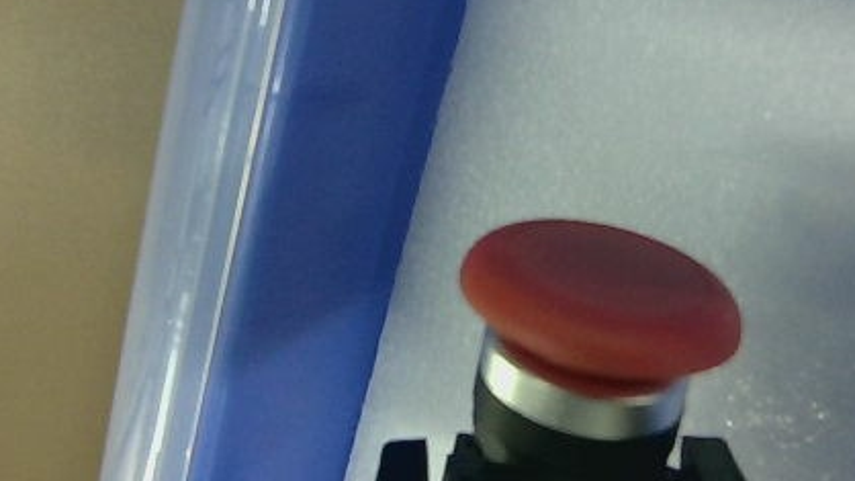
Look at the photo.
**Question:** What distance is the red-capped button from the camera at?
A: 28.4 cm B: 13.5 cm C: 59.8 cm
**Answer:** B

**Question:** Measure longest side of the red-capped button.
A: 13.6 cm B: 4.2 cm C: 7.5 cm D: 2.3 cm
**Answer:** B

